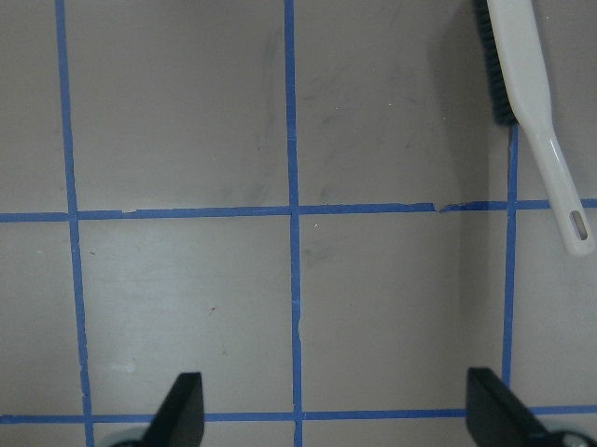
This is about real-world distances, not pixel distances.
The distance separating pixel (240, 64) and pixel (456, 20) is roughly 23 cm.
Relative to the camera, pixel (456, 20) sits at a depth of 45 cm.
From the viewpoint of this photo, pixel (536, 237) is 48 cm away.
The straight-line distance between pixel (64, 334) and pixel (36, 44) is 32 cm.
